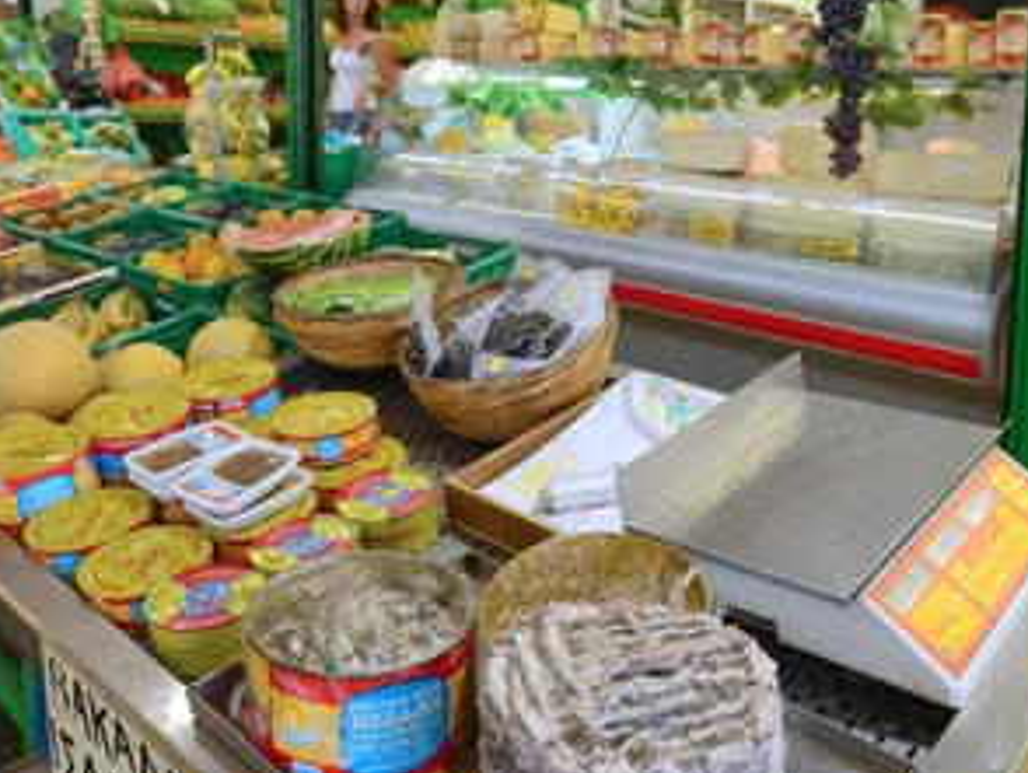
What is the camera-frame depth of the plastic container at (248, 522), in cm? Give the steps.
Edge pixels: (199, 529), (315, 484)
True size across the line of sight ~ 15.4 cm
Size in the image = sqrt((315 - 199)**2 + (529 - 484)**2) = 124 px
Focal length ~ 1040 px
Depth = focal length * true size / size in the image = 1040 * 15.4 / 124 = 129.2 cm
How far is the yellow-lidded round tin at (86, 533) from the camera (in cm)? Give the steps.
Edge pixels: (44, 565), (142, 491)
True size across the line of sight ~ 15.6 cm
Size in the image = sqrt((142 - 44)**2 + (565 - 491)**2) = 123 px
Depth = focal length * true size / size in the image = 1040 * 15.6 / 123 = 131.9 cm
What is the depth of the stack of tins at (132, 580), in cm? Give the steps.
Edge pixels: (94, 609), (188, 525)
True size across the line of sight ~ 14.9 cm
Size in the image = sqrt((188 - 94)**2 + (609 - 525)**2) = 126 px
Depth = focal length * true size / size in the image = 1040 * 14.9 / 126 = 123.0 cm
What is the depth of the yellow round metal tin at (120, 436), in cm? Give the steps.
Edge pixels: (95, 467), (184, 394)
True size across the line of sight ~ 17.2 cm
Size in the image = sqrt((184 - 95)**2 + (467 - 394)**2) = 115 px
Depth = focal length * true size / size in the image = 1040 * 17.2 / 115 = 155.5 cm
